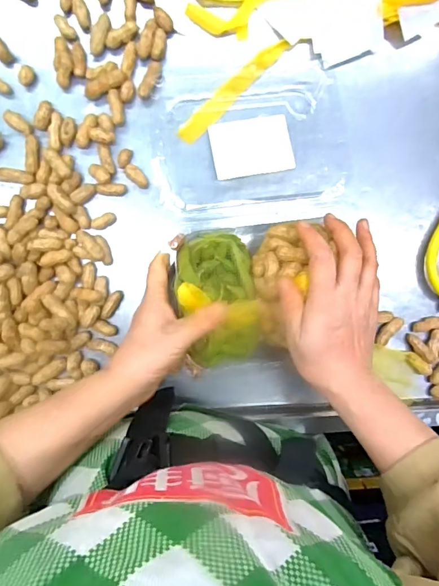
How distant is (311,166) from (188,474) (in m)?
0.323

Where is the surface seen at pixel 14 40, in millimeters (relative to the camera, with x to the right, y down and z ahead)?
(-202, -250, 409)

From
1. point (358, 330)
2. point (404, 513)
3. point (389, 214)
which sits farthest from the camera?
point (389, 214)

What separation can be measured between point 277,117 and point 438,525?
0.379 meters

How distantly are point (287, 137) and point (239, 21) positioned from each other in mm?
123

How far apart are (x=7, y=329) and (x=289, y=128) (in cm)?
35.2

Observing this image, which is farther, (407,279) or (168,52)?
(407,279)

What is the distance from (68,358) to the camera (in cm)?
42.7

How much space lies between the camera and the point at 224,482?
24.6 cm

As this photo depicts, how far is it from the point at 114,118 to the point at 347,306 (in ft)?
0.944

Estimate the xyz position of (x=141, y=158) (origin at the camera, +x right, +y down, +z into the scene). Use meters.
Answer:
(-0.081, -0.139, 0.429)

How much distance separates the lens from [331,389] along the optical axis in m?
0.340

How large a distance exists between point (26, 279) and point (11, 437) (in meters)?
0.180

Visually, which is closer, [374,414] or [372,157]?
[374,414]

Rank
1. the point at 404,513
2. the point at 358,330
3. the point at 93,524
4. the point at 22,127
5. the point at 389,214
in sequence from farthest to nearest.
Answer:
the point at 389,214 > the point at 22,127 > the point at 358,330 > the point at 404,513 > the point at 93,524

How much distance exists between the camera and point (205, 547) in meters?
0.180

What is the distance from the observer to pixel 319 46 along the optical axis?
0.413m

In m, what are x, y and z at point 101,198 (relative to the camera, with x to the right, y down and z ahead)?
(-0.123, -0.099, 0.433)

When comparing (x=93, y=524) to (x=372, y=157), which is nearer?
(x=93, y=524)

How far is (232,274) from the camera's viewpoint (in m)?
0.374

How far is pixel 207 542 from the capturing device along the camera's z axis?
18.3 cm

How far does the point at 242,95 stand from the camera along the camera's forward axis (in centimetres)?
42.6

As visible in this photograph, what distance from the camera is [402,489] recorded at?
0.305 meters
